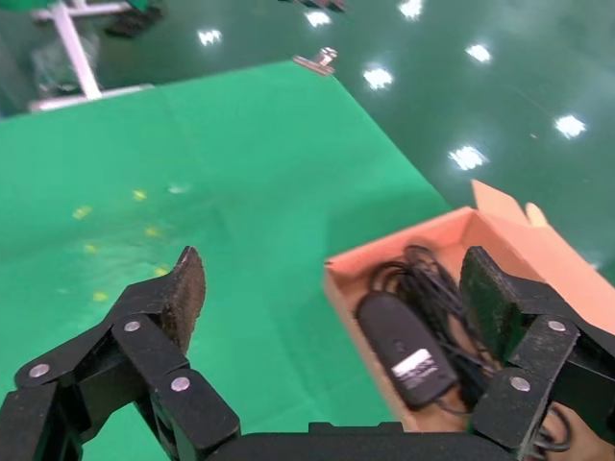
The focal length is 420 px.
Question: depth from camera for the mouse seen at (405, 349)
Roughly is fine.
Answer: 36 centimetres or so.

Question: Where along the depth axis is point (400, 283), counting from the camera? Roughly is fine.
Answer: Roughly 43 centimetres from the viewpoint.

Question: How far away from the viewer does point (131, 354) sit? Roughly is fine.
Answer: Close to 9 centimetres.

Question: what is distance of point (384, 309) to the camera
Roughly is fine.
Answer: Somewhere near 39 centimetres.

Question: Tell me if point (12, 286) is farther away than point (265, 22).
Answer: no

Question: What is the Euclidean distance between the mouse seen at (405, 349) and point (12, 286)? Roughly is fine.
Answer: They're about 39 centimetres apart.

